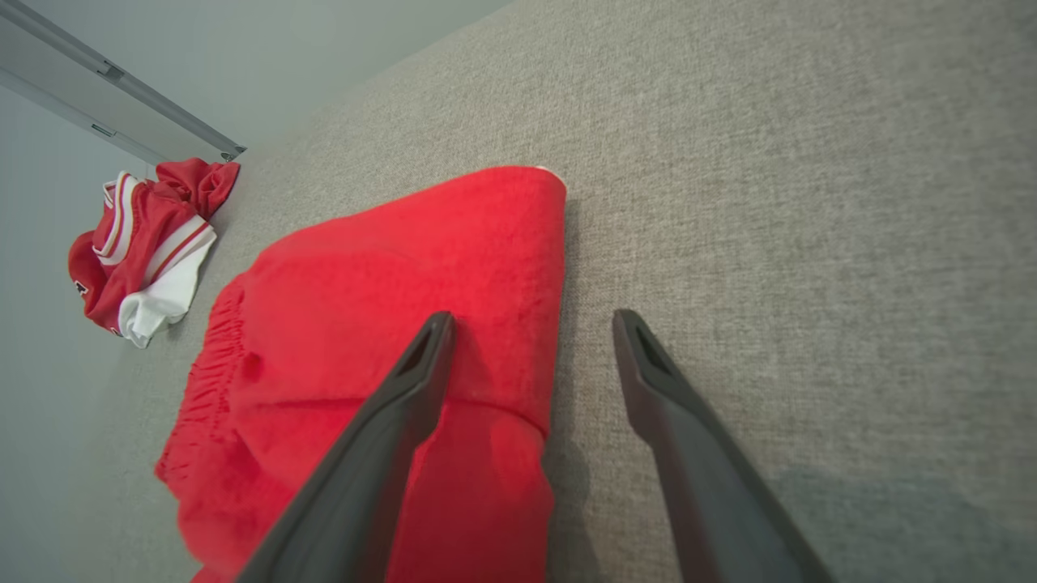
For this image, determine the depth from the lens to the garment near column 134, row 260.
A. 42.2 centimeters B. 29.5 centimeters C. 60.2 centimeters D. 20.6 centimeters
B. 29.5 centimeters
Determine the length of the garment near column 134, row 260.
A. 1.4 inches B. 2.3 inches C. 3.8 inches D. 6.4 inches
D. 6.4 inches
